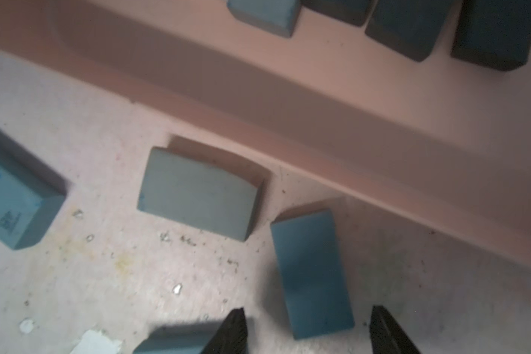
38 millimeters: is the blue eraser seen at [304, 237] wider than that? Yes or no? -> no
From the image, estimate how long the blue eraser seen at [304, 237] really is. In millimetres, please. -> 45 millimeters
